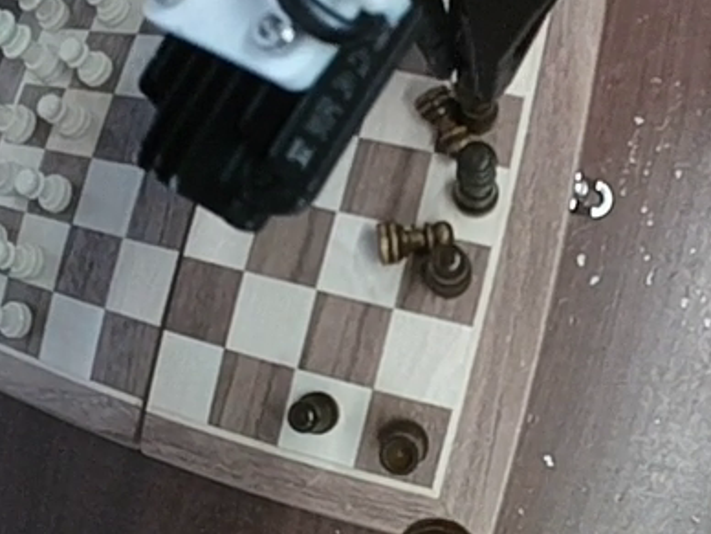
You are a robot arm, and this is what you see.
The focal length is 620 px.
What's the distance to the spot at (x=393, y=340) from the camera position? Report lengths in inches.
Somewhere near 8.9 inches.
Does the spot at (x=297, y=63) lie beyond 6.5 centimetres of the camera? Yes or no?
yes
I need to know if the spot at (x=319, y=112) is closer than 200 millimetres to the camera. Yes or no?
yes
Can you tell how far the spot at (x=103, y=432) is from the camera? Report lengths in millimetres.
It's about 239 millimetres away.
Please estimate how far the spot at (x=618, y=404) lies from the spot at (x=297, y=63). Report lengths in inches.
Roughly 8.0 inches in a straight line.
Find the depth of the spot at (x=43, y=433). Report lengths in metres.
The spot at (x=43, y=433) sits about 0.272 metres away.
